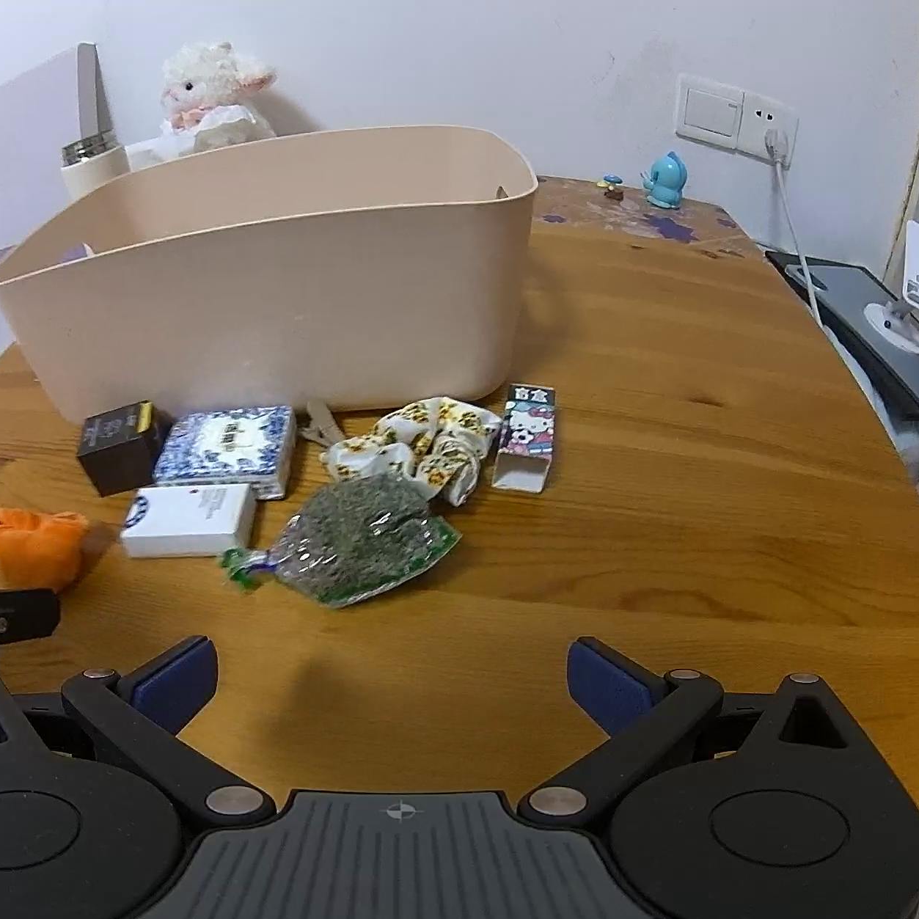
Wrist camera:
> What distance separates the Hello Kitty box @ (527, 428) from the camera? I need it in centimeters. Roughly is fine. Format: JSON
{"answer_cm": 24}
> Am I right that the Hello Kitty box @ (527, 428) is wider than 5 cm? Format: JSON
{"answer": false}
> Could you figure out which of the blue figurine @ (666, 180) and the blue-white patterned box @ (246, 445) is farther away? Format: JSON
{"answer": "blue figurine"}
